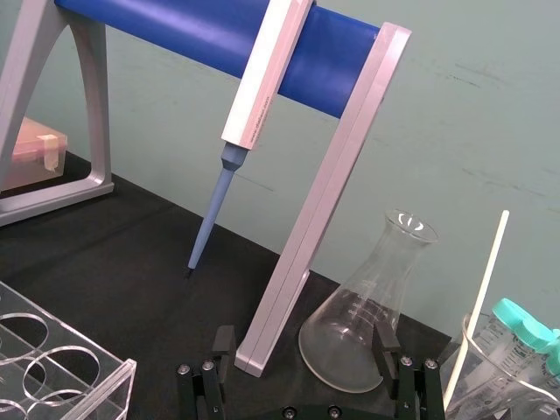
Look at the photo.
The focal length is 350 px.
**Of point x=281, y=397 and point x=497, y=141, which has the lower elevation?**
Point x=281, y=397

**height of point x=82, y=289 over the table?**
0.0 cm

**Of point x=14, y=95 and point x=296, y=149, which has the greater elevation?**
Point x=14, y=95

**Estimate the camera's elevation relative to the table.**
23.5 cm

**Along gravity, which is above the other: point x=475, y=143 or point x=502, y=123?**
Point x=502, y=123

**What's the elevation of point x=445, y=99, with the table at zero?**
24.3 cm

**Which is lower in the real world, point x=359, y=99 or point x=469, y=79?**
Point x=359, y=99

